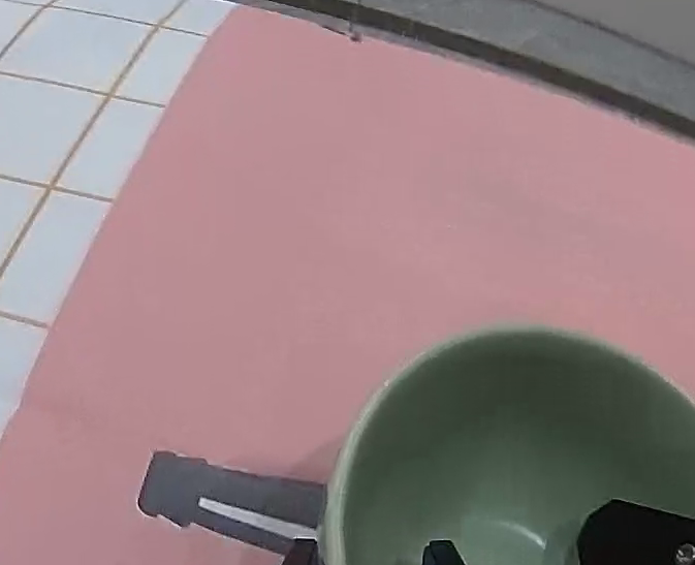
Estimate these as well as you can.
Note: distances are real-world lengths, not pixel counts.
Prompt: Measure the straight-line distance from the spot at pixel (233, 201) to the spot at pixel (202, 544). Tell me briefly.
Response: About 11.1 centimetres.

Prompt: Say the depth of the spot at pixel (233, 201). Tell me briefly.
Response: 24.1 centimetres from the camera.

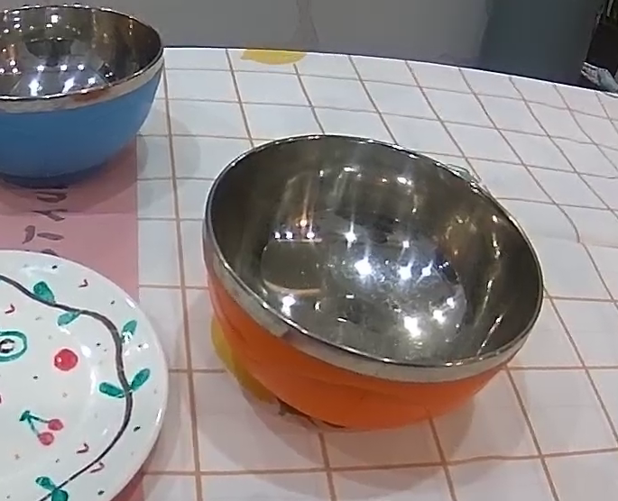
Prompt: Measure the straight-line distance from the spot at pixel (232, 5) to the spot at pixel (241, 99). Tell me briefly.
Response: About 107.9 centimetres.

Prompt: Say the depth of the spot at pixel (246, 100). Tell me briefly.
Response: 45.4 centimetres from the camera.

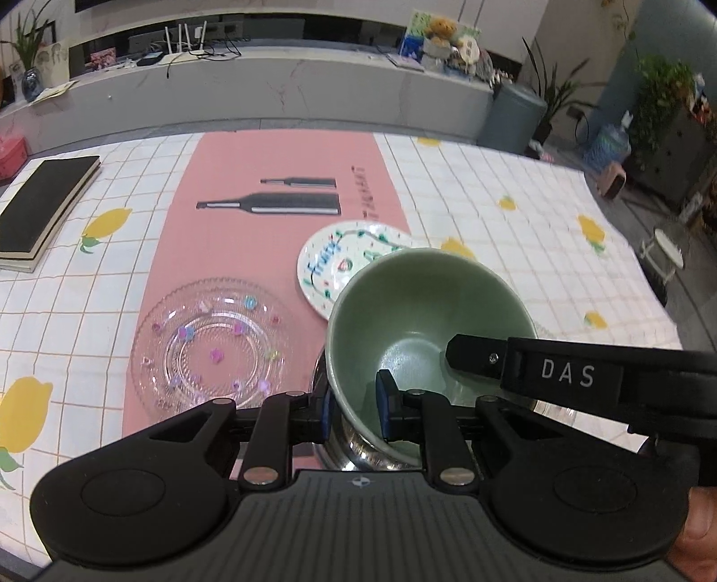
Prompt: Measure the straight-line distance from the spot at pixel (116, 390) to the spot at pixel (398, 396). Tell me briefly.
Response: About 25.0 centimetres.

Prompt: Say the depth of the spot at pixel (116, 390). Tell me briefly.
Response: 22.2 centimetres from the camera.

